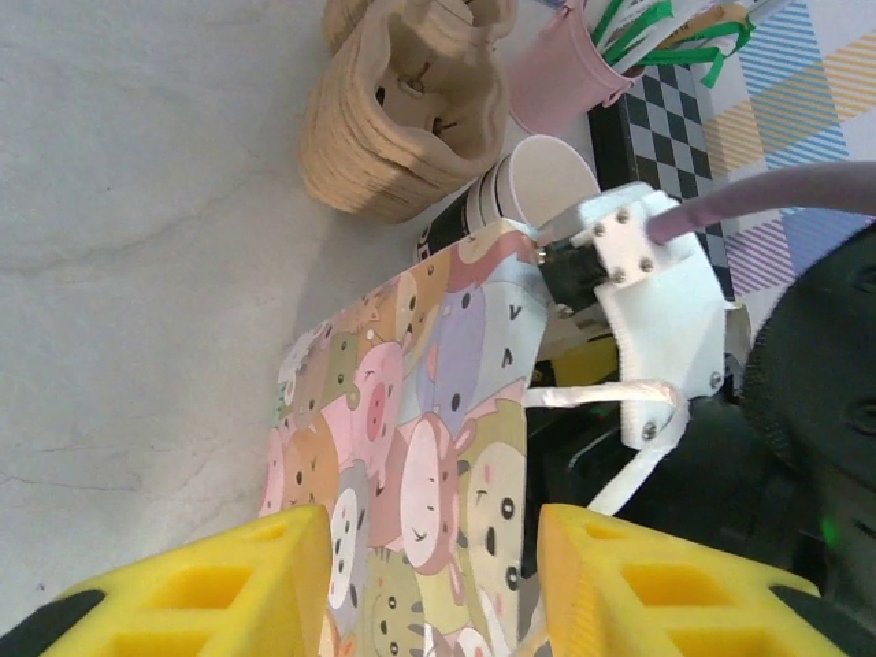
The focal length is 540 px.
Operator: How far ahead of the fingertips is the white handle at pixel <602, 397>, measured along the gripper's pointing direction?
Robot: About 2.7 inches
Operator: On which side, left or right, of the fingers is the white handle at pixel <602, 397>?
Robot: Right
